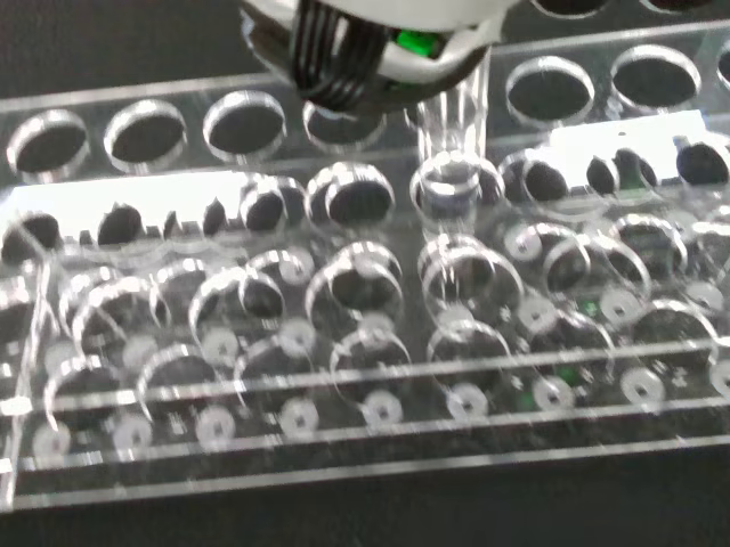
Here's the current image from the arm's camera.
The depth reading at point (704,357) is 7.6 in.
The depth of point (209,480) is 7.7 in.
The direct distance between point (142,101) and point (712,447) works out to 6.8 in.
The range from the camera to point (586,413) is 7.4 in.
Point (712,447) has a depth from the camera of 7.4 in.
